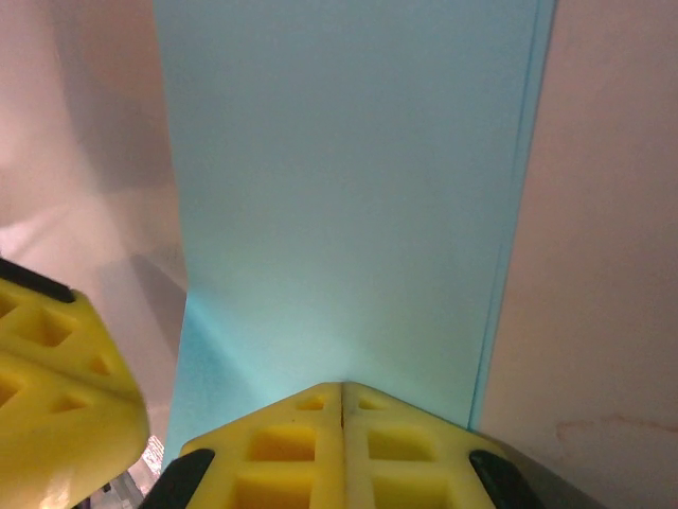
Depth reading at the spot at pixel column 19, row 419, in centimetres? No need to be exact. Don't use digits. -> Seven centimetres
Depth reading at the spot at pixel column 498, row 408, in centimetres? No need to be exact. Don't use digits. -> Seven centimetres
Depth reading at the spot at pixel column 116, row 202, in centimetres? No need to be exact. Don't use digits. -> Seventeen centimetres
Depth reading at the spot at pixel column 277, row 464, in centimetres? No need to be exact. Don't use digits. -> Six centimetres
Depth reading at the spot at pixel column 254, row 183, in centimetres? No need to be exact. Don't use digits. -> Ten centimetres
